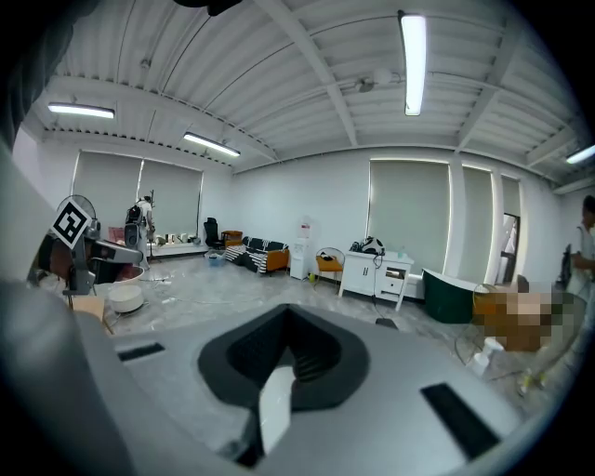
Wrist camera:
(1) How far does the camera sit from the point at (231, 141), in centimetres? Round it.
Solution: Estimated at 257 centimetres.
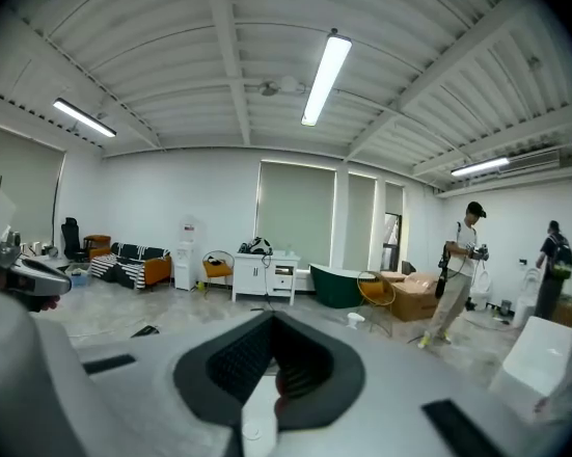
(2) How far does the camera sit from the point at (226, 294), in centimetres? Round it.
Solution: Estimated at 244 centimetres.
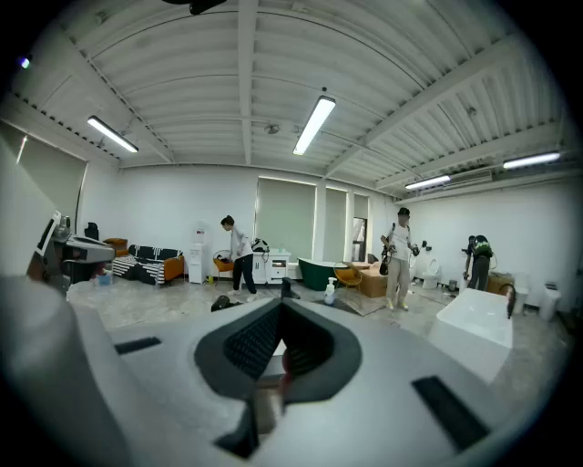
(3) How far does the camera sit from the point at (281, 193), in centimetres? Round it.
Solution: Estimated at 329 centimetres.
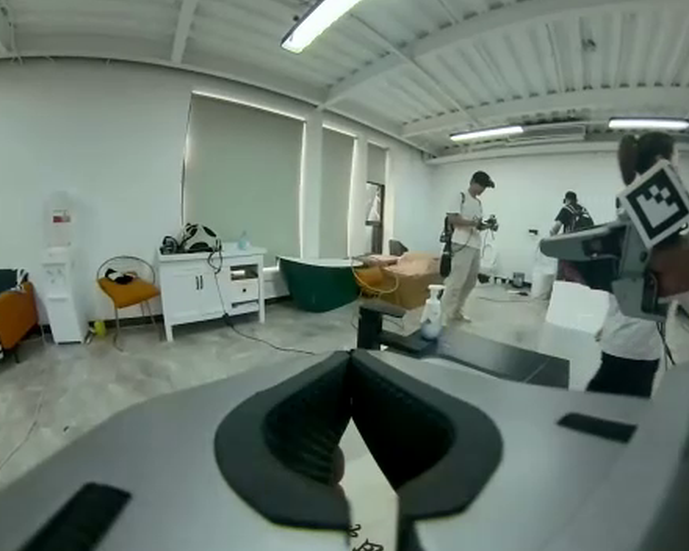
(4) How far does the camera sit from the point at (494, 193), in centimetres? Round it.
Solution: Estimated at 405 centimetres.
